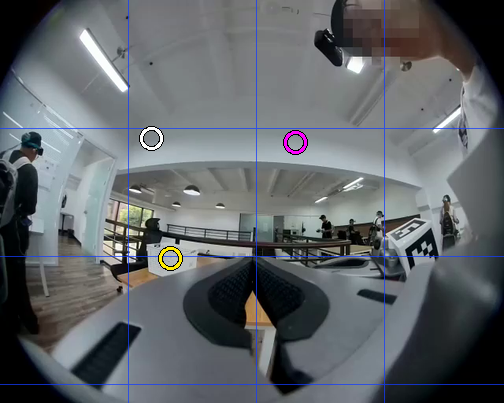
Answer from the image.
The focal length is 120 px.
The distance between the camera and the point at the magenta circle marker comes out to 1.85 metres.
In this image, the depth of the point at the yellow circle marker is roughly 0.68 metres.
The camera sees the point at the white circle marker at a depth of 2.08 metres.
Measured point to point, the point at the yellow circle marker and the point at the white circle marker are 2.87 metres apart.
